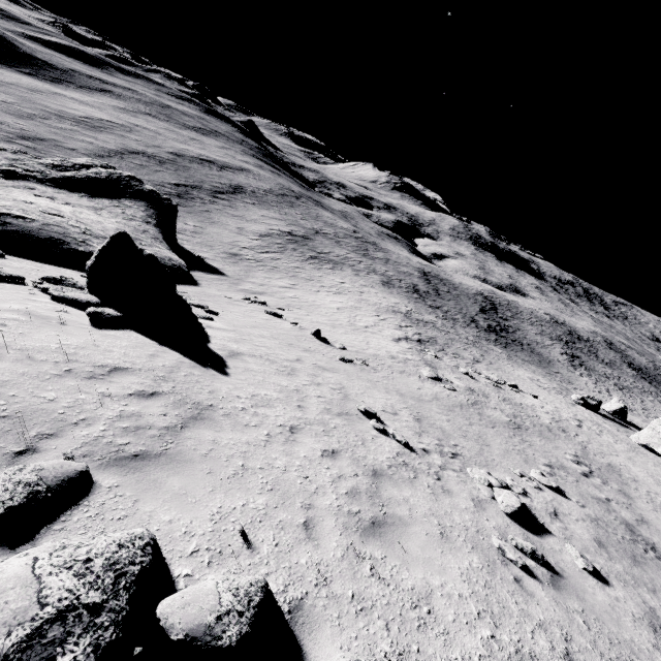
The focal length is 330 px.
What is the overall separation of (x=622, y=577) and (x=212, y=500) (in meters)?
10.0

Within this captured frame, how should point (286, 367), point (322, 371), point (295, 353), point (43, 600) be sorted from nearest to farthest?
1. point (43, 600)
2. point (286, 367)
3. point (322, 371)
4. point (295, 353)

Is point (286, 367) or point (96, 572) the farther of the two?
point (286, 367)

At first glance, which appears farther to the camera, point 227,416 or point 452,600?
point 227,416

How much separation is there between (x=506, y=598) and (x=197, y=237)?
44.6 metres

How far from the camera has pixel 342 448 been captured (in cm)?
802

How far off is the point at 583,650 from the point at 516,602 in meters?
0.97

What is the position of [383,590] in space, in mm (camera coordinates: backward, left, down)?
(-4633, -746, 3641)

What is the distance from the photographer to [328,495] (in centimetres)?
610

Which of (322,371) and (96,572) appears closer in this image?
(96,572)

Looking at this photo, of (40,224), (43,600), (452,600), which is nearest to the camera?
(43,600)

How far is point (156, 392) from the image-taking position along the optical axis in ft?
22.8

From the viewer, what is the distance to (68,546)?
333 centimetres

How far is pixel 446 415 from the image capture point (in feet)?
47.7

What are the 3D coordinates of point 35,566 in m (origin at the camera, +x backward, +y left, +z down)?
(-2.98, 2.66, 2.13)

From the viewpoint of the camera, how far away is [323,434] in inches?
329

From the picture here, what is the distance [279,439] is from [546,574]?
6.07 metres

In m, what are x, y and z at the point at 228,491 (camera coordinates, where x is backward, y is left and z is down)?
(-5.20, 1.60, 2.53)

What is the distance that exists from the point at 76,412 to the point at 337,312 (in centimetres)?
2585

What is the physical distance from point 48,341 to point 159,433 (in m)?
3.83

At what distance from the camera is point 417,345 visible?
2953 cm

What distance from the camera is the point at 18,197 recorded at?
2195cm

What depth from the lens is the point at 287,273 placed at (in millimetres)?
40125
